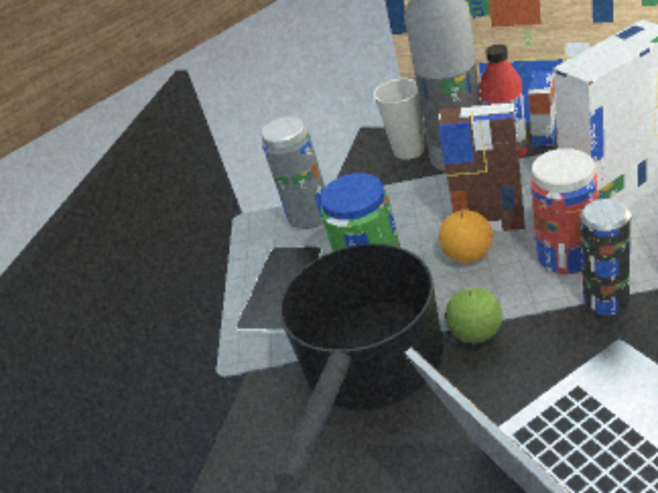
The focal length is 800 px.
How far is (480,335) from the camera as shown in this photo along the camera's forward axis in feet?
2.872

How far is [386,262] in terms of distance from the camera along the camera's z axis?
94.6cm

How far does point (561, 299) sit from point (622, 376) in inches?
5.66

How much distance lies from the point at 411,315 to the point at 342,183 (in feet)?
0.594

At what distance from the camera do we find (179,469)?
136.4 cm

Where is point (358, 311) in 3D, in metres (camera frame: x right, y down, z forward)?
(0.038, 0.079, 0.989)

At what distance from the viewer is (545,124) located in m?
1.154

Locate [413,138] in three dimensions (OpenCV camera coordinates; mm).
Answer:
(129, -164, 1212)

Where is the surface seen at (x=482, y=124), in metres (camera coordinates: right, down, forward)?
(0.184, -0.147, 0.948)

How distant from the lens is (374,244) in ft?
3.070

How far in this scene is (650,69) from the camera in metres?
0.922

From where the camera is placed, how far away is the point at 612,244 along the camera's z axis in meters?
0.818

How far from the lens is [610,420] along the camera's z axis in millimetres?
769

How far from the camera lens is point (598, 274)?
0.850 metres
